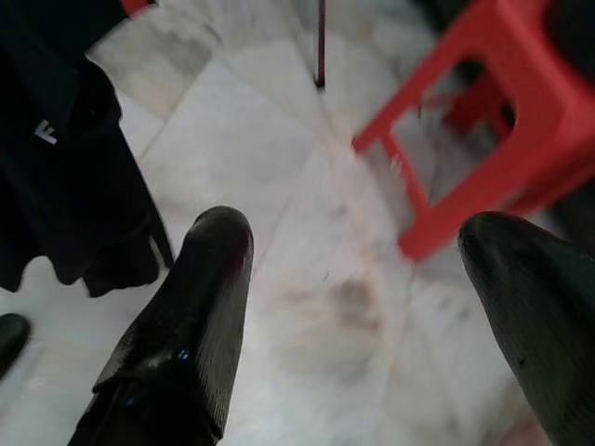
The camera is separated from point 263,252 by 76.4 cm.
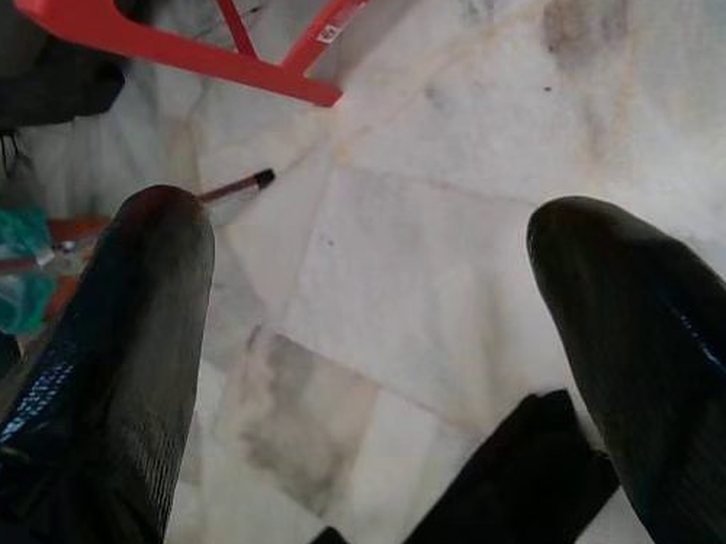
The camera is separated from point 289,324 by 102.7 cm.
